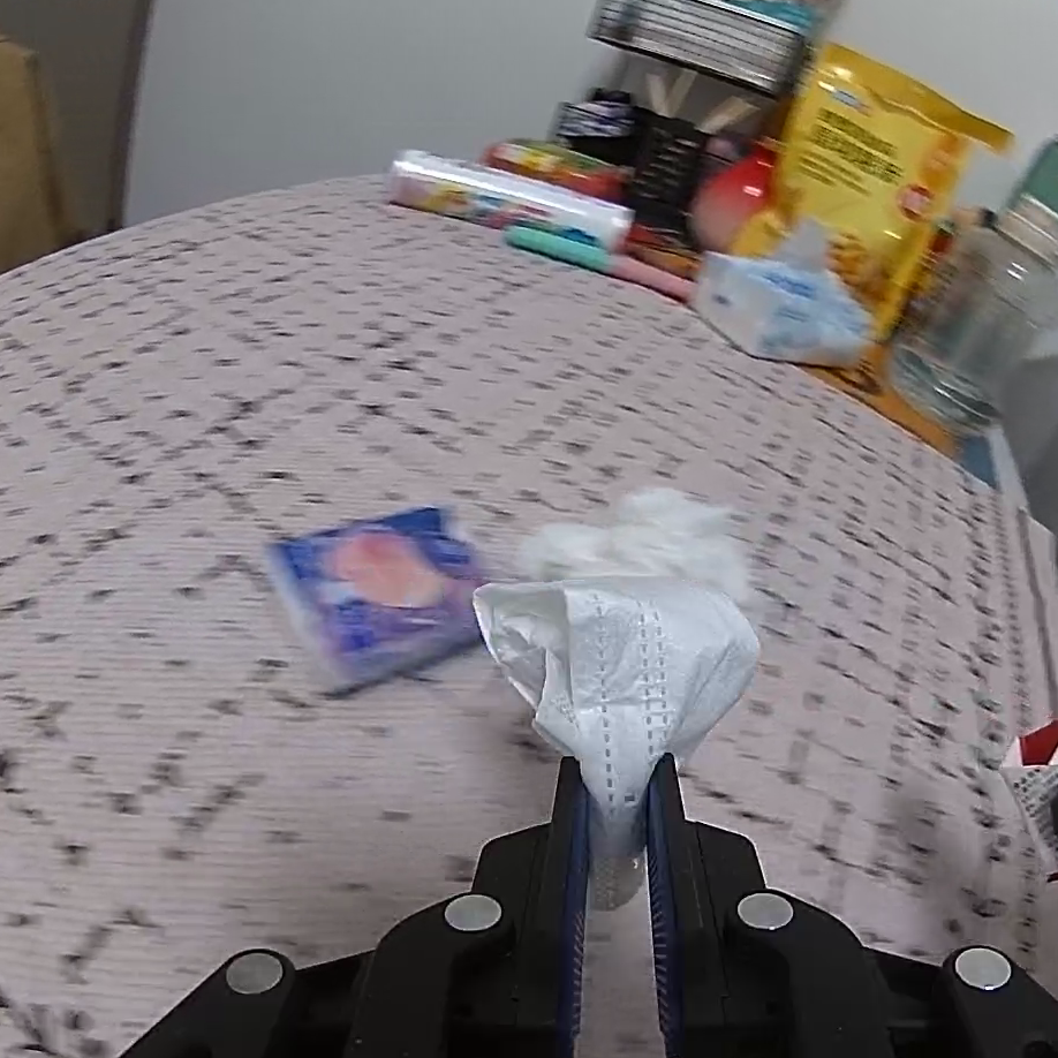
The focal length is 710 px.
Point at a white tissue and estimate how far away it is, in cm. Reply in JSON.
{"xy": [626, 669], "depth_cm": 12.6}
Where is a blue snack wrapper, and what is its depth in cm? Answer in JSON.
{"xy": [377, 591], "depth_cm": 20.3}
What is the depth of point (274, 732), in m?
0.183
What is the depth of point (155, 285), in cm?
32.2
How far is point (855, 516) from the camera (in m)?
0.390
